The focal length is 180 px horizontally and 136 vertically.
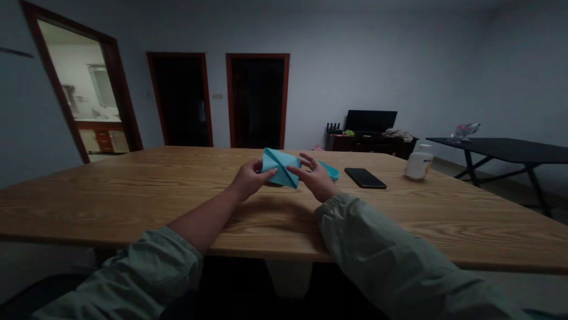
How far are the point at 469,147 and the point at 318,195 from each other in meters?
2.00

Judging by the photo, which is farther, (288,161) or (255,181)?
(288,161)

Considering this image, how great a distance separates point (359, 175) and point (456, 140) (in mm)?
1741

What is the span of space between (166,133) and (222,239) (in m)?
3.09

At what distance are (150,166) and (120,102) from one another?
2.28 metres

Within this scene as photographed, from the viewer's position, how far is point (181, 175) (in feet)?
1.89

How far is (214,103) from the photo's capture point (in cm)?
245.3

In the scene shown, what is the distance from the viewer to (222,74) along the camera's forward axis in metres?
2.28

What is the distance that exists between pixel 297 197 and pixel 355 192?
0.586 feet

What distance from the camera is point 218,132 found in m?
2.67

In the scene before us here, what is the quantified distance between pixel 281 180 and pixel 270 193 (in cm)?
8.4

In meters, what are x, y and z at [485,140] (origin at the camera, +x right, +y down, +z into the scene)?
(1.675, -0.221, 1.543)

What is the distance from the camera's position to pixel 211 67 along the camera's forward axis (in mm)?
2222

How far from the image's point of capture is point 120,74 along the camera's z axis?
1.86m

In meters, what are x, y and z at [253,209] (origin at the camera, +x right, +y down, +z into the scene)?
(-0.071, 0.149, 0.406)

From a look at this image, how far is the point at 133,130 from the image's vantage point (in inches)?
89.34

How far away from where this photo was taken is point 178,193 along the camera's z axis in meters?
0.45

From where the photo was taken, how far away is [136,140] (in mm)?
2368

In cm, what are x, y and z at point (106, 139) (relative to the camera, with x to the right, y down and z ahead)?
(-256.6, -38.2, 235.7)
